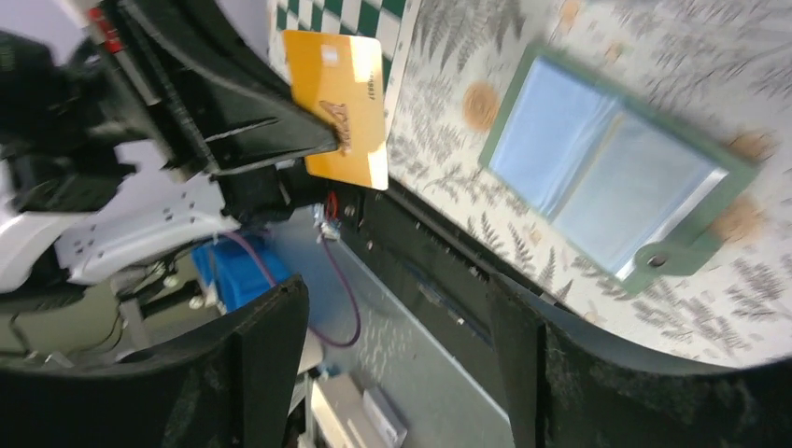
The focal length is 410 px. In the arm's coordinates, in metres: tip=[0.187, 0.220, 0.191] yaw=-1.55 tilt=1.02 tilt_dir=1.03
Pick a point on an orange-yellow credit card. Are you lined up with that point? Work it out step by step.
Orange-yellow credit card: pixel (333, 60)
Where the gripper would land, going straight down: (645, 187)
Gap right in the picture ≈ -0.083 m
Gap up in the picture ≈ 0.075 m
Picture right, in the arm's axes = (cos(yaw), sin(yaw)) = (cos(-1.55), sin(-1.55)) = (0.021, -1.000)
Picture up, in the arm's axes = (-sin(yaw), cos(yaw)) = (1.000, 0.021)
Move = gap right · picture right + gap up · picture up = -0.083 · (0.021, -1.000) + 0.075 · (1.000, 0.021) = (0.073, 0.085) m
Target = tip + move = (0.187, 0.220) + (0.073, 0.085) = (0.260, 0.305) m
Length of the move = √(0.073² + 0.085²) = 0.112 m
Lined up (within 0.02 m)? 0.112 ≥ 0.02, so no
